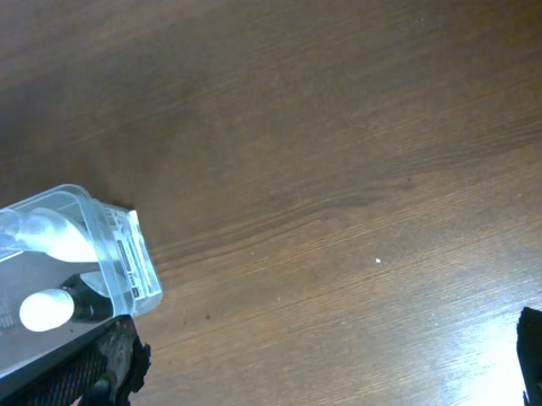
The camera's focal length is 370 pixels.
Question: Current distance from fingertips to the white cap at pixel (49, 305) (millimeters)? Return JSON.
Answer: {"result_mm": 287}

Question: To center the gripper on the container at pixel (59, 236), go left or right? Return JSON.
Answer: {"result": "left"}

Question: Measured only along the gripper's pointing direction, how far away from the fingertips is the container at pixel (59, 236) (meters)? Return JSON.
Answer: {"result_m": 0.199}

